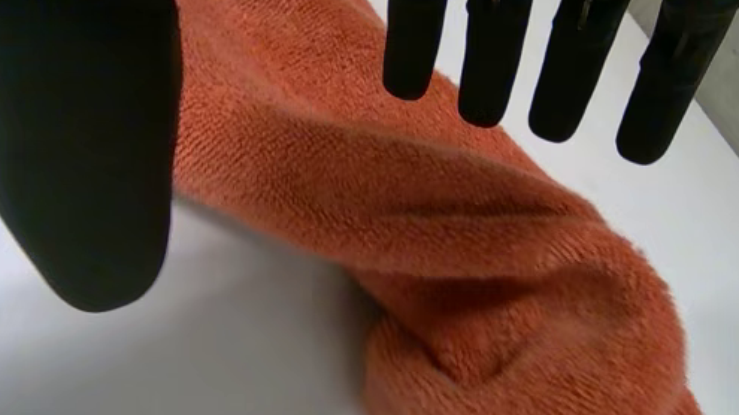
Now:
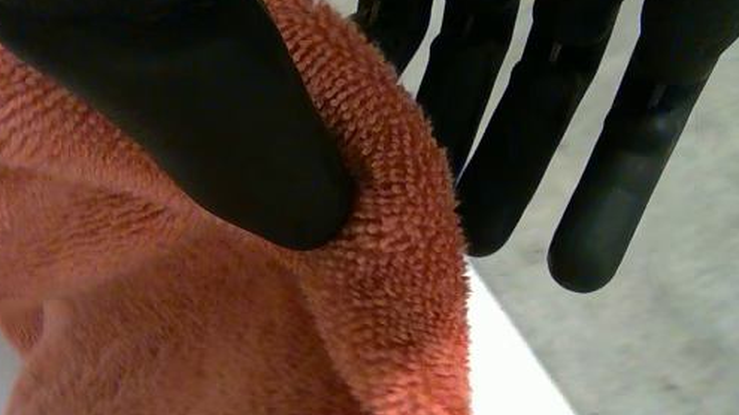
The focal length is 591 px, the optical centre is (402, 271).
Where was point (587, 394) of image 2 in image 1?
out of view
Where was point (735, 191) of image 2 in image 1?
out of view
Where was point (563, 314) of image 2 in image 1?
out of view
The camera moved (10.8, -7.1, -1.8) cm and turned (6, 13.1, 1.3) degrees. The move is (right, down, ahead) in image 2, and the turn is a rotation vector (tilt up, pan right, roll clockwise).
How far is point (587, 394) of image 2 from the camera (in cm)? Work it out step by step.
In image 1: out of view, so can't triangulate
Estimated depth ≈ 66.7 cm
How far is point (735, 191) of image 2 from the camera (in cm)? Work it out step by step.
In image 1: out of view, so can't triangulate
Estimated depth ≈ 56.8 cm
